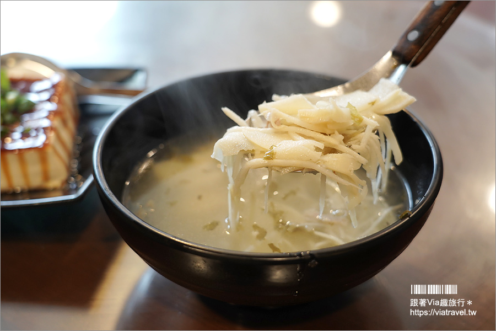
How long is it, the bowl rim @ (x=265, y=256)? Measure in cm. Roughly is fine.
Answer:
15
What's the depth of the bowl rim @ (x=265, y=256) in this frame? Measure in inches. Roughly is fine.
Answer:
10
